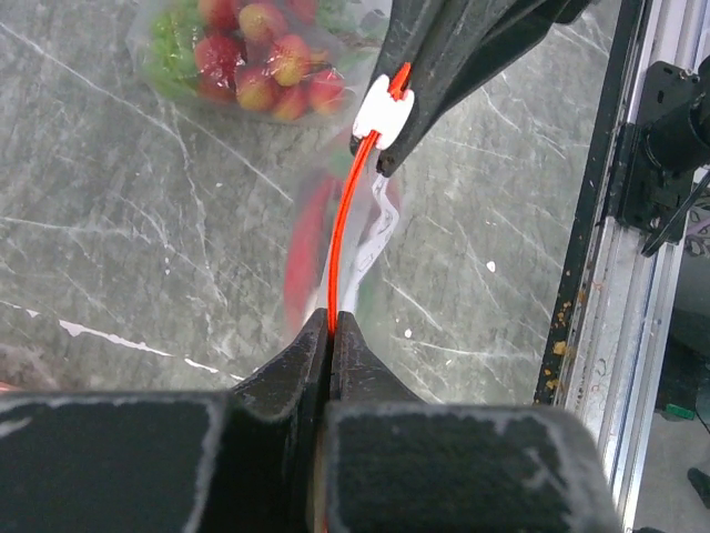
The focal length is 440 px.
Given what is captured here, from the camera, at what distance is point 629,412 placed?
41.6cm

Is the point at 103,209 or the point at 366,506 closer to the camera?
the point at 366,506

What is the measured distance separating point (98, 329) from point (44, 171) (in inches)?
6.10

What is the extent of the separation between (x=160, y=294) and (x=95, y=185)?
0.390ft

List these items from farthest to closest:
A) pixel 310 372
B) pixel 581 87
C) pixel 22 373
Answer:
pixel 581 87, pixel 22 373, pixel 310 372

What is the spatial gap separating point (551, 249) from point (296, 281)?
0.842ft

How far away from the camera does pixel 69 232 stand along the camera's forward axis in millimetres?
387

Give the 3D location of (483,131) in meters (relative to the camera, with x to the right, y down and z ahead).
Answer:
(0.134, -0.143, 0.449)

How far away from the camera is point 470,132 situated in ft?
1.469

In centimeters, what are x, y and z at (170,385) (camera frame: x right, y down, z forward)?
(-16.0, 10.1, 37.5)

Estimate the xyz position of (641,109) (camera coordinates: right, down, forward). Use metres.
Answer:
(0.316, -0.175, 0.471)

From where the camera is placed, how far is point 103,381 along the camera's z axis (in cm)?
37.0

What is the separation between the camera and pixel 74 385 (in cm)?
36.7

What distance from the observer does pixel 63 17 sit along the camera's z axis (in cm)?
42.0

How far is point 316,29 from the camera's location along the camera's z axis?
1.210 ft

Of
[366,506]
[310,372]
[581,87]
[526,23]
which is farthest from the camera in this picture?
[581,87]

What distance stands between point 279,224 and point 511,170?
24.4cm

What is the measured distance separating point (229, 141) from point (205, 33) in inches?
3.68

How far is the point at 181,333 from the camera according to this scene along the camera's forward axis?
15.10 inches

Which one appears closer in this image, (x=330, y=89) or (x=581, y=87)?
(x=330, y=89)

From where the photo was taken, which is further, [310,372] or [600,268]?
[600,268]

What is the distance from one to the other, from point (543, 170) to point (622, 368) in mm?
213

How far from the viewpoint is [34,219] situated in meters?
0.386
